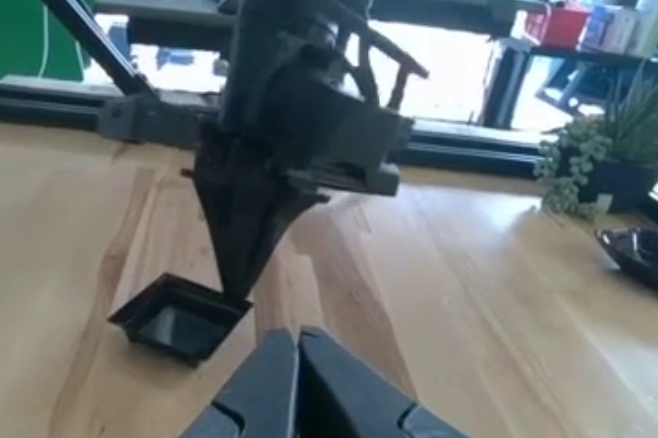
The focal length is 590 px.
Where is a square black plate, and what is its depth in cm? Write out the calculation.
Position in the image: (178, 319)
Endpoints: (133, 298), (226, 335)
Size in the image = √((226 − 133)² + (335 − 298)²) = 100 px
True size ≈ 6.1 cm
Depth = focal length × true size ÷ size in the image = 590 × 6.1 ÷ 100 = 36.0 cm
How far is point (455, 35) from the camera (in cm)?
104.2
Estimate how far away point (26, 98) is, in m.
0.659
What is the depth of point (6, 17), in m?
2.664
